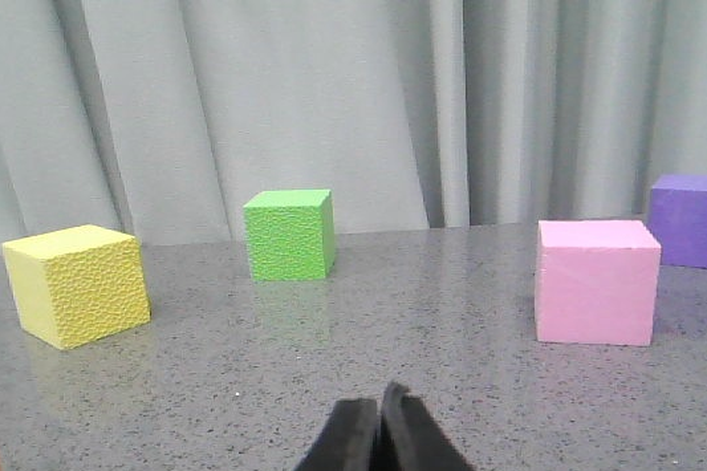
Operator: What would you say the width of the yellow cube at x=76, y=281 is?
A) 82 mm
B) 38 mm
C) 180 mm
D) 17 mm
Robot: A
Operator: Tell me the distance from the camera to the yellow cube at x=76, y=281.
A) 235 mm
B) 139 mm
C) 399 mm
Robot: C
